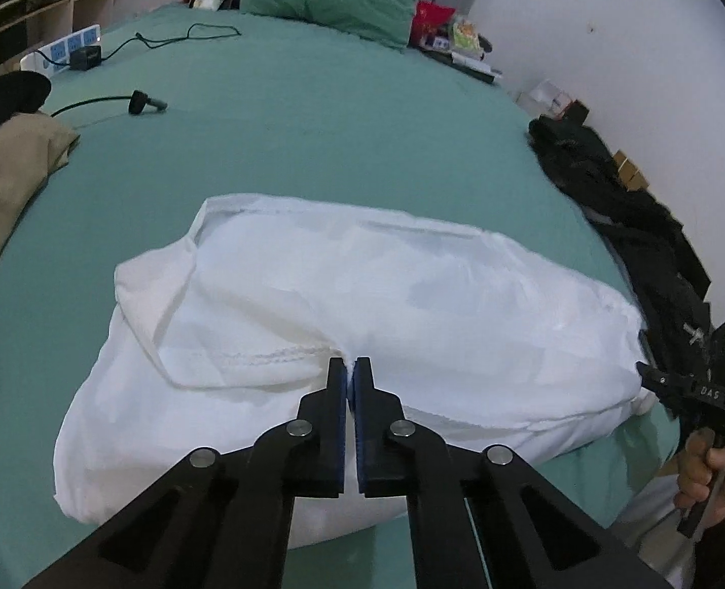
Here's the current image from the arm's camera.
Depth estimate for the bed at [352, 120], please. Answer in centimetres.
34.9 centimetres
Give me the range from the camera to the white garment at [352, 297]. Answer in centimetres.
16.8 centimetres
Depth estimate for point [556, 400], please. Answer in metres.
0.160 metres
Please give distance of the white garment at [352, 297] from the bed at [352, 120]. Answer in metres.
0.283 metres
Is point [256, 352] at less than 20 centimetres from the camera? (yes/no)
Yes
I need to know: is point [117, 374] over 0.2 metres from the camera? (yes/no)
No
